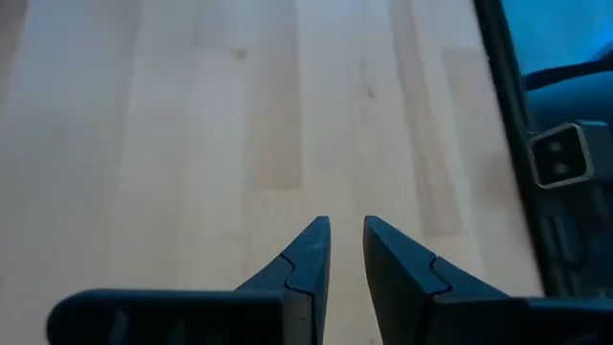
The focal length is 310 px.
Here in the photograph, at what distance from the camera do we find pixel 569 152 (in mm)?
242

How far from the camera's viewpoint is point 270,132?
251mm

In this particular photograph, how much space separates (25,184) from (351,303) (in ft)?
0.810

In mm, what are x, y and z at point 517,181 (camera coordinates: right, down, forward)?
(183, 5, 270)

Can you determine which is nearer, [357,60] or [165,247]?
[165,247]

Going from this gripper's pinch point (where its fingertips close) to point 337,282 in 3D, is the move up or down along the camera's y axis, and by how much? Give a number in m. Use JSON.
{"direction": "down", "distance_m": 0.058}

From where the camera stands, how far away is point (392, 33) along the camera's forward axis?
11.72 inches

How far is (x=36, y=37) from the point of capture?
0.251 metres

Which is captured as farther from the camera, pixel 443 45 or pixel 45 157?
pixel 443 45

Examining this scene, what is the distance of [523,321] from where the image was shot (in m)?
0.035

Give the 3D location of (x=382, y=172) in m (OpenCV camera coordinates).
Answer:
(0.060, -0.003, 0.253)

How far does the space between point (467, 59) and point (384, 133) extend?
0.126 m

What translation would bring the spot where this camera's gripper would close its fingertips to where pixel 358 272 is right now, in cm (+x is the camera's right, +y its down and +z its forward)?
(2.6, 5.2, 11.8)

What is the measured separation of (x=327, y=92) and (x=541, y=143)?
18.8cm

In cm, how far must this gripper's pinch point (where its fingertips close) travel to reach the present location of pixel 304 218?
12.7

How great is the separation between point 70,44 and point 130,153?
4.42 inches

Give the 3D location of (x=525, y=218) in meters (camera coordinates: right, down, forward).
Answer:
(0.183, 0.037, 0.260)

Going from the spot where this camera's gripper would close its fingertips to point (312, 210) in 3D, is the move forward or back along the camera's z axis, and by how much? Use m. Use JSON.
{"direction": "forward", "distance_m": 0.128}

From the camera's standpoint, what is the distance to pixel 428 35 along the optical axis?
30.3cm

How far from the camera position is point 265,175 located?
0.240 metres

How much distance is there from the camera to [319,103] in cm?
26.4

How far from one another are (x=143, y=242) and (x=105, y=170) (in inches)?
2.46

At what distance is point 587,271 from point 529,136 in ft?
0.393

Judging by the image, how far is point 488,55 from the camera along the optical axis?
309 millimetres

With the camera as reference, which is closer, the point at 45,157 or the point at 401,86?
the point at 45,157
